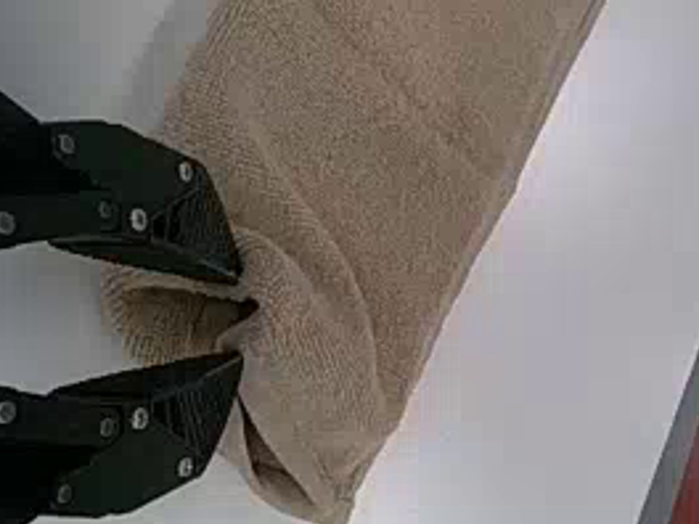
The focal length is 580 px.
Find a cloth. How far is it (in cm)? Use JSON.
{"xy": [361, 107], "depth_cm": 26.7}
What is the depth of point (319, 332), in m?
0.235
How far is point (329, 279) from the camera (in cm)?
24.8
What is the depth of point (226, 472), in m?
0.243
